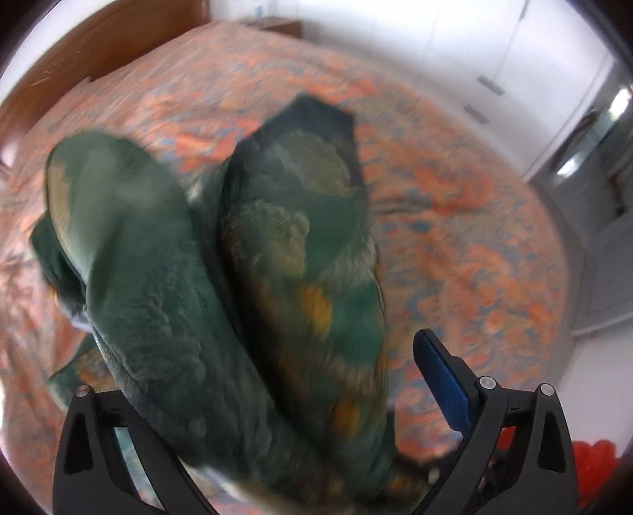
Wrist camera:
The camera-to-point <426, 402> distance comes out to 18.7cm.
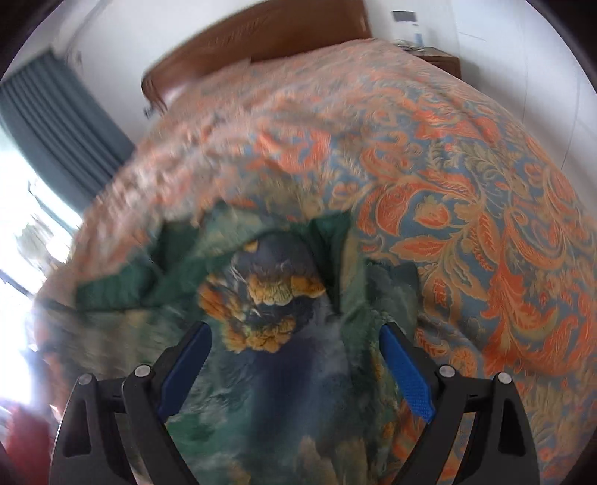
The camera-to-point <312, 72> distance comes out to 64.7cm.
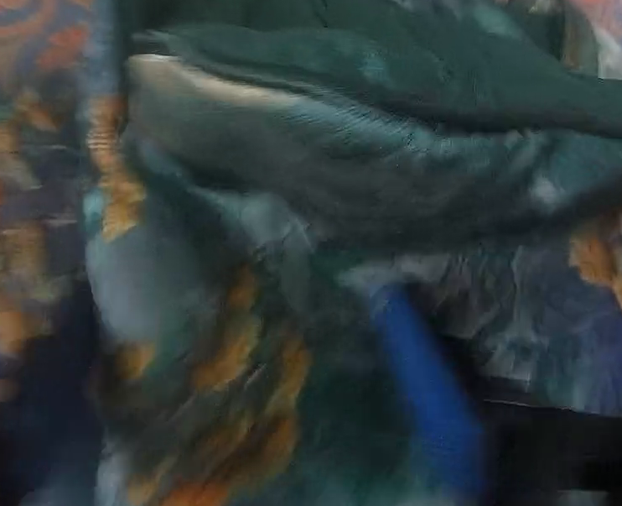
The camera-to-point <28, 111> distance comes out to 15.5cm.
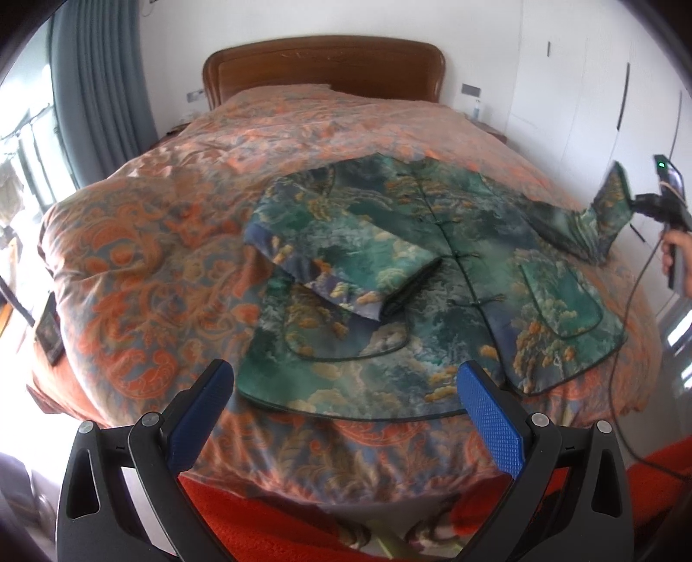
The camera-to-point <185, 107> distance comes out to 153.5cm.
